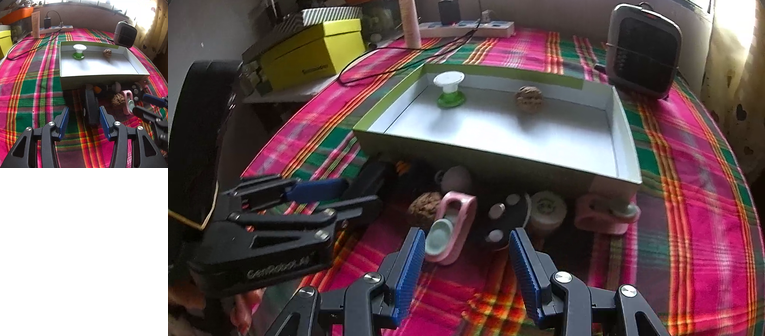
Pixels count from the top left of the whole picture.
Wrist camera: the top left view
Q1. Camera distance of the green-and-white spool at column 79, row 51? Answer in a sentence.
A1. Seen from the camera, the green-and-white spool at column 79, row 51 lies at a depth of 19.9 centimeters.

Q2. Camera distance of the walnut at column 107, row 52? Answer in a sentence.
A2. Seen from the camera, the walnut at column 107, row 52 lies at a depth of 22.1 centimeters.

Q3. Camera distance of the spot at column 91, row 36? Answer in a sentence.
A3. Seen from the camera, the spot at column 91, row 36 lies at a depth of 37.0 centimeters.

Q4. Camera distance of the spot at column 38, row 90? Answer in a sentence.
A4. Seen from the camera, the spot at column 38, row 90 lies at a depth of 13.8 centimeters.

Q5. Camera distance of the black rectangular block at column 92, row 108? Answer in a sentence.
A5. Seen from the camera, the black rectangular block at column 92, row 108 lies at a depth of 10.7 centimeters.

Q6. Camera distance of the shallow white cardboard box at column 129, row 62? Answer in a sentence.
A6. Seen from the camera, the shallow white cardboard box at column 129, row 62 lies at a depth of 25.5 centimeters.

